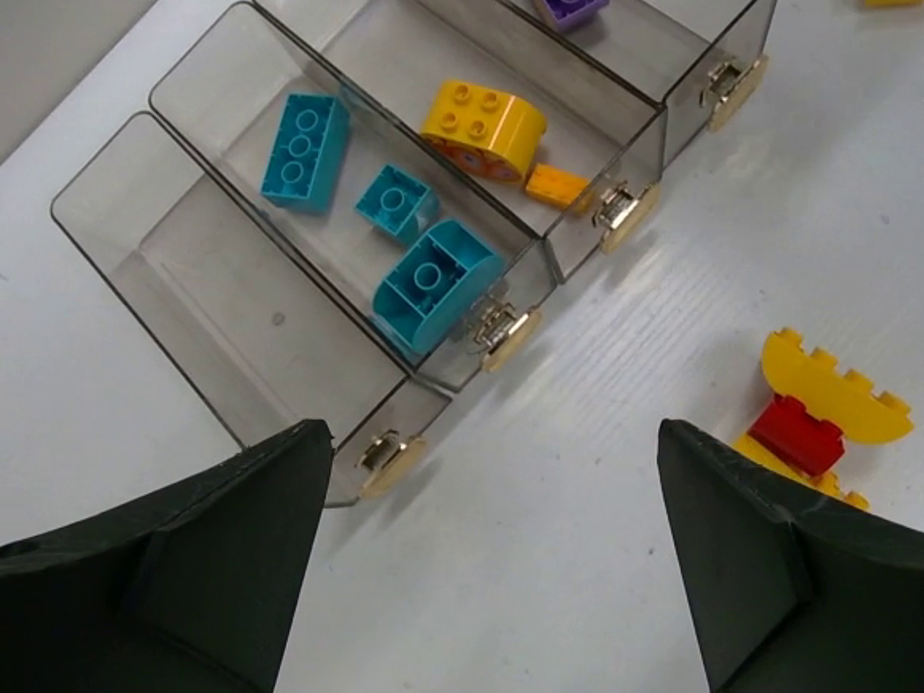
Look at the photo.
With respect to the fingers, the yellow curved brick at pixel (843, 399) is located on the right.
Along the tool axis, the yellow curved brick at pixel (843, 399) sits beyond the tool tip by 5.9 centimeters.
